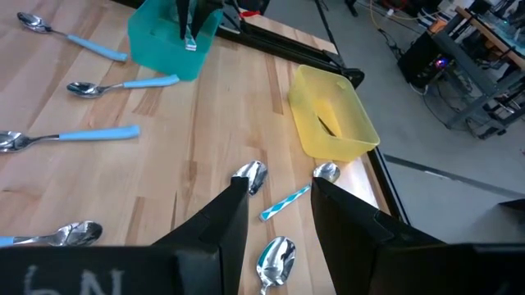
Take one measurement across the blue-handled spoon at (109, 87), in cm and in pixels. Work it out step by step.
Real span: about 14.2 cm
Edges: (70, 91), (173, 83)
Apparent span = sqrt((173 - 70)^2 + (91 - 83)^2) = 103 px
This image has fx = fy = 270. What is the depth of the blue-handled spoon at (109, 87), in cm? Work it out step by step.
Distance = focal length * real span / apparent span = 270 * 14.2 / 103 = 37.2 cm
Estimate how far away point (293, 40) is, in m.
0.693
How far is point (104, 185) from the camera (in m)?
0.302
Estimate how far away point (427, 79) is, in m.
3.174
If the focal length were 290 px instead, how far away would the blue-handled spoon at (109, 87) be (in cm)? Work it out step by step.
Distance = focal length * real span / apparent span = 290 * 14.2 / 103 = 40.0 cm
